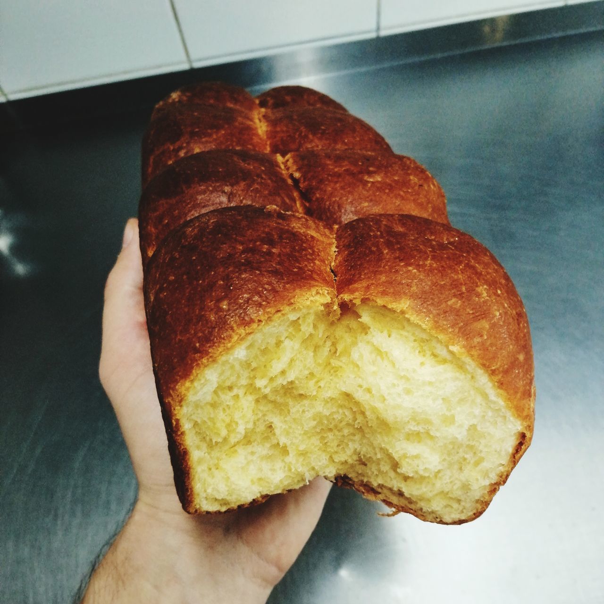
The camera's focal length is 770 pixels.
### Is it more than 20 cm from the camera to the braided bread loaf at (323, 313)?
yep

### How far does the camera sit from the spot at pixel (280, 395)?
Roughly 28.3 cm from the viewpoint.

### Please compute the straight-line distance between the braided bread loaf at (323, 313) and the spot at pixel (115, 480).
Just about 18.0 cm.

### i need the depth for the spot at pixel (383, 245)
28.2 cm.

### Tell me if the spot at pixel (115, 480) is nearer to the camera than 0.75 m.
yep

